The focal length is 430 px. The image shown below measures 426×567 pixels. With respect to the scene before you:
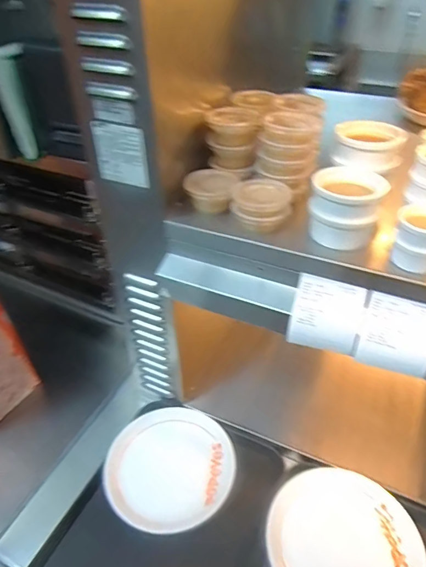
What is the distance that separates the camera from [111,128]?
0.516m

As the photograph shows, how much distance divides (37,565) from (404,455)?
2.072 ft

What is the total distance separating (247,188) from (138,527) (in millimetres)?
549

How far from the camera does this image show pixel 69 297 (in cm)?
107.7

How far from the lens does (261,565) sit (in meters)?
0.617

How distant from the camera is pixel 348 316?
0.501 metres

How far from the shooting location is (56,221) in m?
0.962

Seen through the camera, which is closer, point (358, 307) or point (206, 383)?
point (358, 307)

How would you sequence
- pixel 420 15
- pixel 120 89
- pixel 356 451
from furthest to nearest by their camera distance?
pixel 420 15
pixel 356 451
pixel 120 89

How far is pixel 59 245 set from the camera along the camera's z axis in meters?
1.019

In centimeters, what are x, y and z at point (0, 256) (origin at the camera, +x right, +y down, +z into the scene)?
(-52.6, -6.7, 106.1)

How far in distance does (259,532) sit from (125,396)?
371 millimetres

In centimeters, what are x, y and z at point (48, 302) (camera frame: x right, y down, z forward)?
(-42.4, 4.9, 110.2)

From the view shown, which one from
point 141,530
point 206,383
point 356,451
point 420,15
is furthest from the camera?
point 420,15

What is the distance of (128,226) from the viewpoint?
2.204 feet

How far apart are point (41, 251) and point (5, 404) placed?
0.380m

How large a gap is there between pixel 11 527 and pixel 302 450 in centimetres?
50.7

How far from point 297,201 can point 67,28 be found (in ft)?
1.131

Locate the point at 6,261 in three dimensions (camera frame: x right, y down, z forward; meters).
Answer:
(-0.515, -0.054, 1.068)

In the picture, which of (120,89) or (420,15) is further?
(420,15)

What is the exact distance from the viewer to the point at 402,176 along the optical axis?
533mm

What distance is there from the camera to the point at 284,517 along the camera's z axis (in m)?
0.653
